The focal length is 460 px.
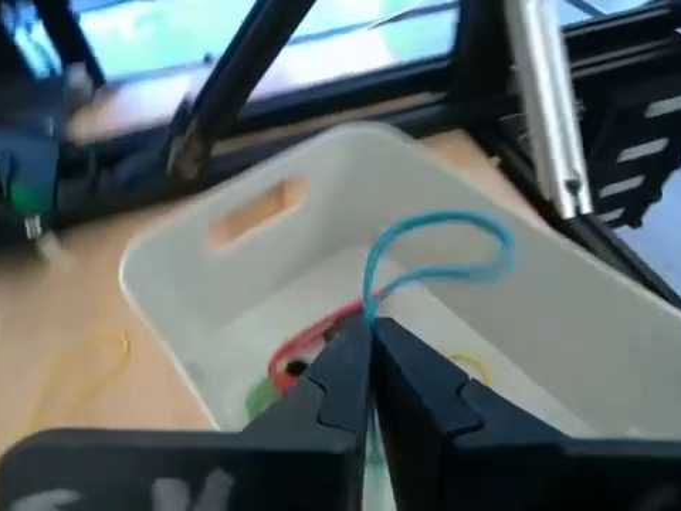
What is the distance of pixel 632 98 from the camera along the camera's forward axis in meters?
0.341

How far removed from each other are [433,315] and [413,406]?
165 millimetres

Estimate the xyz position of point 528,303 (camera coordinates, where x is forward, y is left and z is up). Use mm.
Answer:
(189, -75, -19)

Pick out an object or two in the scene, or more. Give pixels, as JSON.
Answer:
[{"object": "red band", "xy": [311, 341]}, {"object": "blue band", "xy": [446, 249]}]

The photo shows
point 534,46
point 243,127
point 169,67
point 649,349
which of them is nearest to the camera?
point 649,349

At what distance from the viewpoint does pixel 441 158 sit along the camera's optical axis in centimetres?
31.5

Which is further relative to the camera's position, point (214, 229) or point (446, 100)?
point (446, 100)

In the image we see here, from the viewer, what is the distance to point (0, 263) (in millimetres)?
274

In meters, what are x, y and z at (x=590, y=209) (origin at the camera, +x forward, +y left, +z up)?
(0.271, -0.143, 0.026)

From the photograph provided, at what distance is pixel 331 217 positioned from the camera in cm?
23.3

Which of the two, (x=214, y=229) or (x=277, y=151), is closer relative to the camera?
(x=214, y=229)

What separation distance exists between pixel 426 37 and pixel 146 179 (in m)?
0.259

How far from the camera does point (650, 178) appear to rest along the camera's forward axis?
1.345ft

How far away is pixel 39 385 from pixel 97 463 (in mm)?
236

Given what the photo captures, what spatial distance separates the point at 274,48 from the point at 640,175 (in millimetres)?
336

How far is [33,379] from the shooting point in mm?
225

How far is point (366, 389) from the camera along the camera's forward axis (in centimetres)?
7.2

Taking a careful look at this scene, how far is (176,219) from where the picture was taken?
185mm
